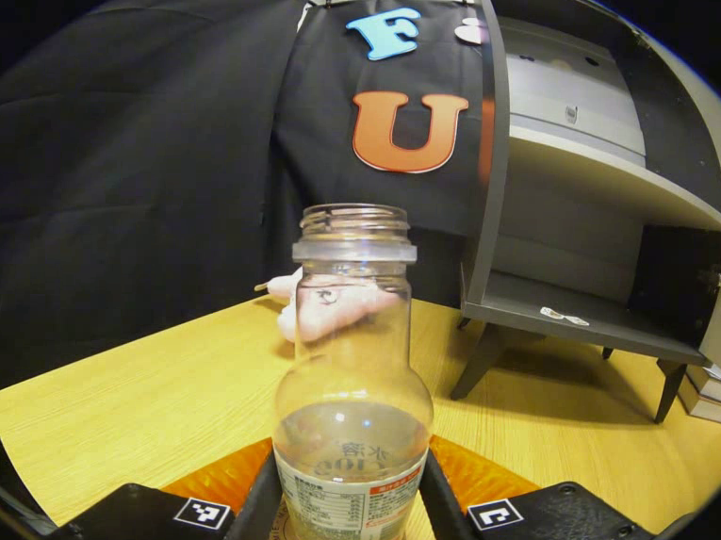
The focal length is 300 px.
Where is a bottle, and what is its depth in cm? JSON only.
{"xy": [351, 401], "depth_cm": 9.1}
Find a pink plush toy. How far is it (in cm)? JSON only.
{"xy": [338, 304], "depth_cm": 9.2}
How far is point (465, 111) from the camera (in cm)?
54.5
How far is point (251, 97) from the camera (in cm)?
60.5
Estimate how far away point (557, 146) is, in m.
0.185
